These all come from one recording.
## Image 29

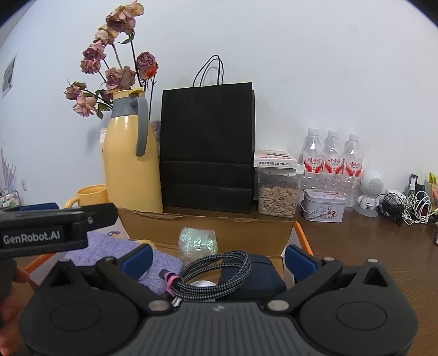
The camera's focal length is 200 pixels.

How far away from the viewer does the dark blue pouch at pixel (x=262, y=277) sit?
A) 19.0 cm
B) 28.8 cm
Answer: A)
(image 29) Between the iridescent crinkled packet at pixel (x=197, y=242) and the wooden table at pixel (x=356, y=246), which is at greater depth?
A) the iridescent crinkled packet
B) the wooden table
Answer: B)
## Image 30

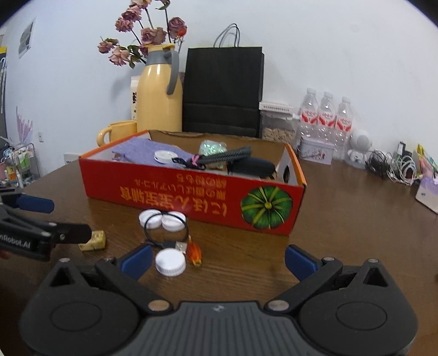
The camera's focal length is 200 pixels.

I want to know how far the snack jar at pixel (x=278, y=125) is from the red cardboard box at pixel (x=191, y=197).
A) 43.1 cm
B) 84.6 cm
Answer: A)
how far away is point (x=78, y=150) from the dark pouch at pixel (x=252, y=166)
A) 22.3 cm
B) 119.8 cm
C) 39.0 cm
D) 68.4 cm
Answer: B)
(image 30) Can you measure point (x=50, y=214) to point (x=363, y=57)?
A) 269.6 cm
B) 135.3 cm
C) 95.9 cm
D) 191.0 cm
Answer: C)
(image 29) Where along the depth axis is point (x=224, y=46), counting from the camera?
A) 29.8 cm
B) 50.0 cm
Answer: B)
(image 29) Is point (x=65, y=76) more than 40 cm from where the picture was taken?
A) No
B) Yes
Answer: B)
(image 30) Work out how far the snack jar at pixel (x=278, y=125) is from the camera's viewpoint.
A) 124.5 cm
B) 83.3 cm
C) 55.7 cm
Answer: C)
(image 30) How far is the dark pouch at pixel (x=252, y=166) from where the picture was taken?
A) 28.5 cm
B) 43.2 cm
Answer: A)
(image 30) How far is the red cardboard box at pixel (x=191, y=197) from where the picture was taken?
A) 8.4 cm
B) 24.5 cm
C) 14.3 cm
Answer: B)
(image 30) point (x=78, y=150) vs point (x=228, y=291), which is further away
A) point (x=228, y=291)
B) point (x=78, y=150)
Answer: B)
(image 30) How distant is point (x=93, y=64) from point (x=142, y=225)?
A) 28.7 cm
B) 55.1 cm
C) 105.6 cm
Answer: C)
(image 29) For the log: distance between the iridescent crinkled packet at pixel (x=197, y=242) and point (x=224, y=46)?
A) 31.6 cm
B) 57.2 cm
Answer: B)
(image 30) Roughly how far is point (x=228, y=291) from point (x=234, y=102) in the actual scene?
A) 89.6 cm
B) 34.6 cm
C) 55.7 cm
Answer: C)
